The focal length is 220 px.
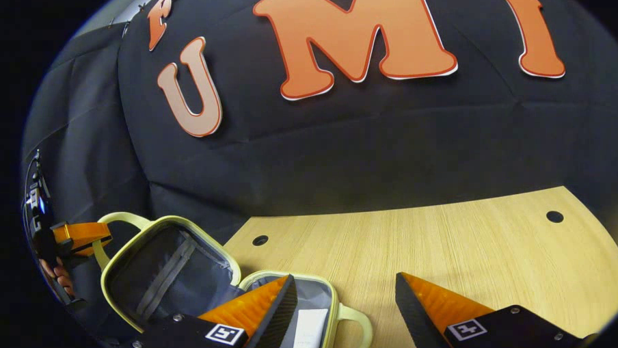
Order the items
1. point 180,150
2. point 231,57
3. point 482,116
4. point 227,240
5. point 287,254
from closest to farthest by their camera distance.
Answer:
point 482,116 < point 231,57 < point 287,254 < point 180,150 < point 227,240

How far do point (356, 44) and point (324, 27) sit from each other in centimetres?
7.5

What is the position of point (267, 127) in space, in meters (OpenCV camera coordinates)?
(-0.098, -0.122, 0.494)

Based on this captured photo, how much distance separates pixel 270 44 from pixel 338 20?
14.8cm

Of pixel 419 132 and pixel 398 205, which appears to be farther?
pixel 398 205

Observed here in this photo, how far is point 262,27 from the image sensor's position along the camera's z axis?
35.7 centimetres

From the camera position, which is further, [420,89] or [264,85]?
[264,85]

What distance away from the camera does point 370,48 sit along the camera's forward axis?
12.68 inches

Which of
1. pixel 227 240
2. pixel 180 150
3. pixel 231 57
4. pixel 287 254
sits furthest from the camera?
pixel 227 240

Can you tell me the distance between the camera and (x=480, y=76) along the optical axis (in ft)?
0.904

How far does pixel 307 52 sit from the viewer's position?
14.35 inches

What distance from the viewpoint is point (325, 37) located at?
336mm

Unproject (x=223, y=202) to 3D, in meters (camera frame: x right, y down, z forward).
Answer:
(-0.293, 0.106, 0.695)

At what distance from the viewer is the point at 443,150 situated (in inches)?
15.73

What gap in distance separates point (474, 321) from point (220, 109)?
1.932ft

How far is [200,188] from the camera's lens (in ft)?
2.221

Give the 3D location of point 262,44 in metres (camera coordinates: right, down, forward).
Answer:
(-0.109, -0.310, 0.380)

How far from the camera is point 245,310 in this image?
94 mm

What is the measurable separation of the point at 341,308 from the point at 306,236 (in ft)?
0.907

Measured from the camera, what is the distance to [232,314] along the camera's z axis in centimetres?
8.8

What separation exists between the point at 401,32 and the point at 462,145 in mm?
290

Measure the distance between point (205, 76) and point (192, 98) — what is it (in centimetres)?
8.6

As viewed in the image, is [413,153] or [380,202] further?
[380,202]
